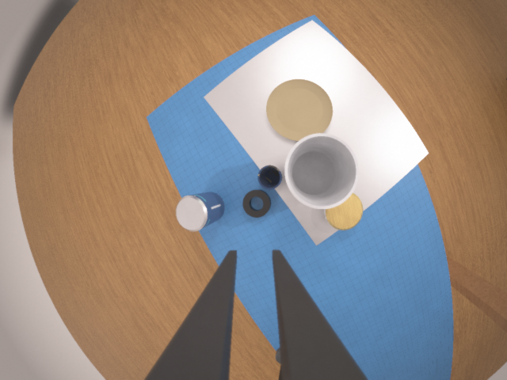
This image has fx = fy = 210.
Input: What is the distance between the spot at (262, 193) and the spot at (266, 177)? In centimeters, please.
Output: Approx. 3.8 cm.
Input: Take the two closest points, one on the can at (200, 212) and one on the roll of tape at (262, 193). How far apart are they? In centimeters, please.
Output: Approx. 4.9 cm.
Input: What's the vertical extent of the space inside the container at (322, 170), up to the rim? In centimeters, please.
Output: Approx. 15.9 cm.
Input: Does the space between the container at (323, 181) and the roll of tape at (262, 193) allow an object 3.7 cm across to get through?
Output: Yes.
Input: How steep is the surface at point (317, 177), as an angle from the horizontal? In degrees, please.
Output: Approx. 0 deg.
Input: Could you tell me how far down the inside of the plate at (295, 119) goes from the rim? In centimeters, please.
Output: Approx. 0.9 cm.
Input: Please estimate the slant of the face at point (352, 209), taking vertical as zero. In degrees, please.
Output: Approx. 90 deg.
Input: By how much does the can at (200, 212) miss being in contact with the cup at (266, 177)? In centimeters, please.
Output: Approx. 10.8 cm.
